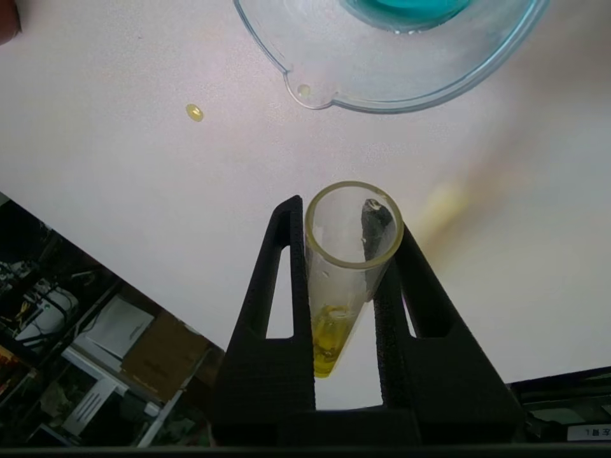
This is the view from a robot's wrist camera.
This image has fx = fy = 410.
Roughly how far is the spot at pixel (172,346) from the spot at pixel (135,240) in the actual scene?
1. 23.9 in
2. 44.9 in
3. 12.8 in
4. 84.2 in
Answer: 4
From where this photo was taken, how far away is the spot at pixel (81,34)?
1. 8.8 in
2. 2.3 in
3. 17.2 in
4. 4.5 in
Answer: 1
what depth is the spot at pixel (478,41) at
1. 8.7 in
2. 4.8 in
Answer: 2
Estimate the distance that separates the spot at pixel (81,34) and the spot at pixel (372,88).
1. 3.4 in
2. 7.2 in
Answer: 2
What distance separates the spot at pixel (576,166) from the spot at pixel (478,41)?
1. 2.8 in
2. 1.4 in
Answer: 1
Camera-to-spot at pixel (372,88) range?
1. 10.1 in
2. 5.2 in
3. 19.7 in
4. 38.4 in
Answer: 2
